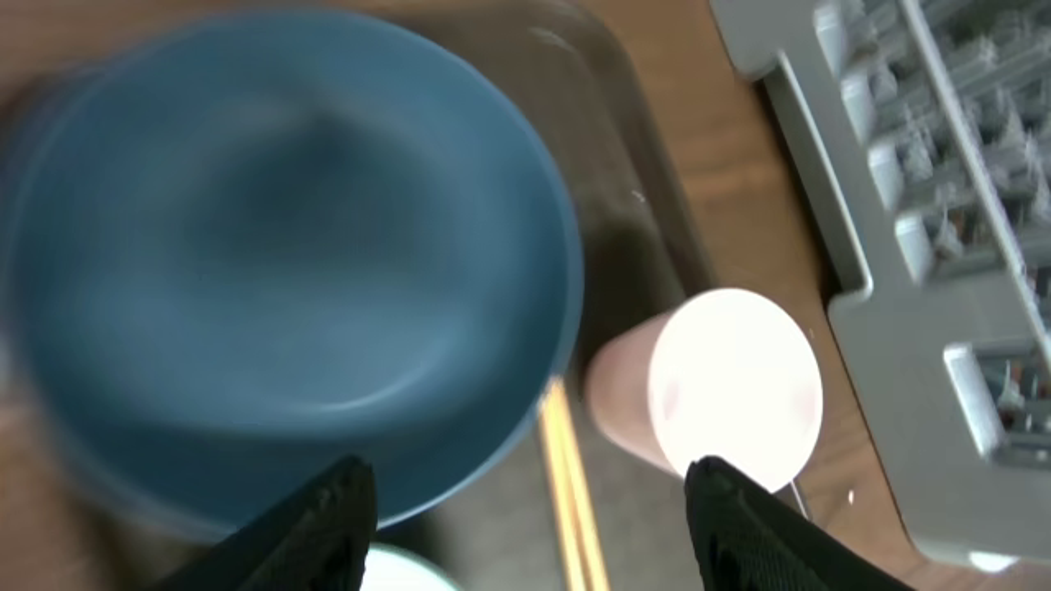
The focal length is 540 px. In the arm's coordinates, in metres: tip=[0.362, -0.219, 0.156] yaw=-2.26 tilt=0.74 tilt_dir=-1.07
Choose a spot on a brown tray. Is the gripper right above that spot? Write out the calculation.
Brown tray: pixel (537, 46)
Where the gripper would land: (424, 444)
Error right in the picture ≈ 0.054 m
Error up in the picture ≈ 0.211 m
Picture right, in the arm's axes = (cos(yaw), sin(yaw)) = (cos(-2.26), sin(-2.26)) = (-0.636, -0.772)
Picture up, in the arm's axes = (-sin(yaw), cos(yaw)) = (0.772, -0.636)
Move = error right × picture right + error up × picture up = 0.054 × (-0.636, -0.772) + 0.211 × (0.772, -0.636) = (0.129, -0.176) m
New position = tip + move = (0.362, -0.219) + (0.129, -0.176) = (0.491, -0.395) m
Length of the move = √(0.129² + (-0.176)²) = 0.218 m
Lined up (within 0.02 m)? 0.218 ≥ 0.02, so no
